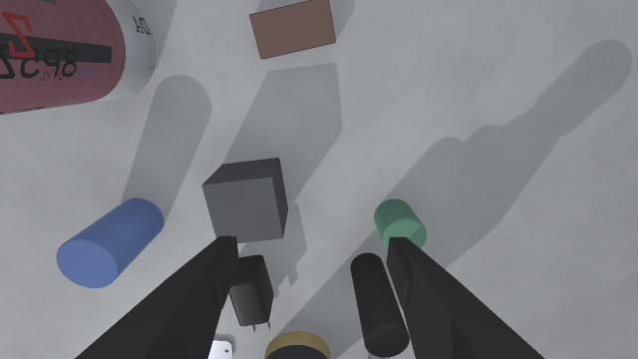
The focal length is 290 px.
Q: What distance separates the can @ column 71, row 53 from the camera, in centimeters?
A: 12.3
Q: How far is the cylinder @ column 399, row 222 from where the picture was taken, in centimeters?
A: 19.9
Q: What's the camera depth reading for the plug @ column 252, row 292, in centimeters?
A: 21.7
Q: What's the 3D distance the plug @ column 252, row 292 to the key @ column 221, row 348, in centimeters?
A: 10.7
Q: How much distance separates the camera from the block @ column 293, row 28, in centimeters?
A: 17.6
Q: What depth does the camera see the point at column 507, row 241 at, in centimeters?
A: 24.7
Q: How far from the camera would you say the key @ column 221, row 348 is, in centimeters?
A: 27.8
